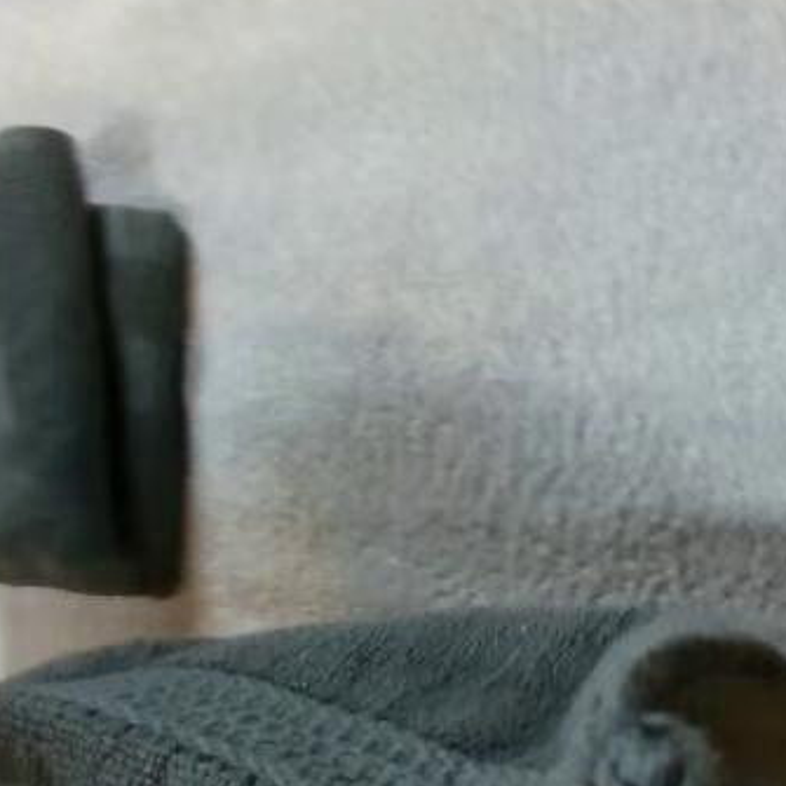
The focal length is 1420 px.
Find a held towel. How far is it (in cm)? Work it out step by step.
Location: (24, 369)
Edges: (7, 584), (25, 127)
Span in the image = sqrt((25 - 7)^2 + (584 - 127)^2) = 457 px
True span ≈ 16.9 cm
Depth = focal length * true span / span in the image = 1420 * 16.9 / 457 = 52.5 cm
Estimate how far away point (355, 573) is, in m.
0.49
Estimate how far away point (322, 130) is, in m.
0.50
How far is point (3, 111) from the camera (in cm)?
64.5
